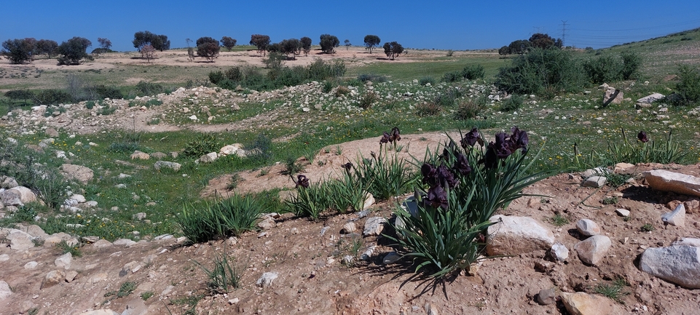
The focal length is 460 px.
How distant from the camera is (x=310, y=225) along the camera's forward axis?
445cm

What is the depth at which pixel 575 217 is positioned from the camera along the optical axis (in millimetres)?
3326

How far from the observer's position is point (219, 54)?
64000mm

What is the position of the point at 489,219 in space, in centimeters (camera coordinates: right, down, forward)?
(94, 42, 306)

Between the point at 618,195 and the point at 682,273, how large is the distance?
1158 mm

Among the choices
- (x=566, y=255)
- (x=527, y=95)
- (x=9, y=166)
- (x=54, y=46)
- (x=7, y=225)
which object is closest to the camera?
(x=566, y=255)

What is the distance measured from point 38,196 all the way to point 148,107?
36.7 ft

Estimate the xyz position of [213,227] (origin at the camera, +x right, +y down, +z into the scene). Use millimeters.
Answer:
(-1341, 688, 4484)

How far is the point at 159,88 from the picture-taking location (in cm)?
2508

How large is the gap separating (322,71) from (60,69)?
3878 centimetres

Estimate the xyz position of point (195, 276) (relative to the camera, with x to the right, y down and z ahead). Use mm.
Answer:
(-1306, 1010, 3854)

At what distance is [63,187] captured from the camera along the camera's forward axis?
296 inches

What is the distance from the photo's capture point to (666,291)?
8.34 ft

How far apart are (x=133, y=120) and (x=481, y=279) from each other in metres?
15.8

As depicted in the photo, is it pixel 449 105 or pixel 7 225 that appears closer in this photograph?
pixel 7 225

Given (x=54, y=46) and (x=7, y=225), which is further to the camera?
(x=54, y=46)

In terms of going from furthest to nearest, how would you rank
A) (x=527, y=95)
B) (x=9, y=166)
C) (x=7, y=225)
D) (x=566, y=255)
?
(x=527, y=95) > (x=9, y=166) > (x=7, y=225) > (x=566, y=255)

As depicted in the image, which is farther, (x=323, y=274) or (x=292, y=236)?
(x=292, y=236)

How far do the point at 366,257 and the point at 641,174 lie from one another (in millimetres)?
2480

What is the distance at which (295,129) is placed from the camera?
45.5 feet

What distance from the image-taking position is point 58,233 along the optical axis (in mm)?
5766

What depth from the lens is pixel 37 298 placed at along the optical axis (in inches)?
157

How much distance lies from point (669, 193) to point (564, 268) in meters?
1.27
